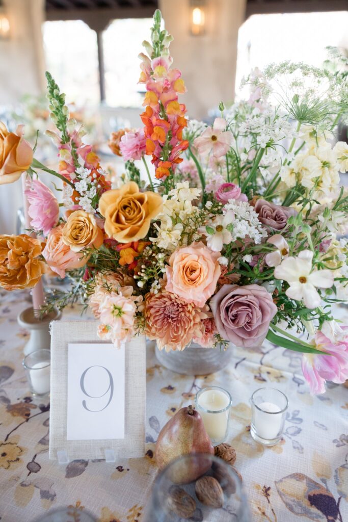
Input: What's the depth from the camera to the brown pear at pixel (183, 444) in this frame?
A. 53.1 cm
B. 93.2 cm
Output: A.
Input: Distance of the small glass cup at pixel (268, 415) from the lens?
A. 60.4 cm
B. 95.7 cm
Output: A.
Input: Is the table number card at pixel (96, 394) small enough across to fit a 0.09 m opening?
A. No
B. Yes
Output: A.
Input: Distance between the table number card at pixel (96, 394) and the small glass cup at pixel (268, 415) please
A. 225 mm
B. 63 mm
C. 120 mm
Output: A.
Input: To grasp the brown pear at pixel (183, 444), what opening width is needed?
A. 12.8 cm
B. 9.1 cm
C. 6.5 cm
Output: C.
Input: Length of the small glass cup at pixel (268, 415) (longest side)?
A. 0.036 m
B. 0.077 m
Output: B.
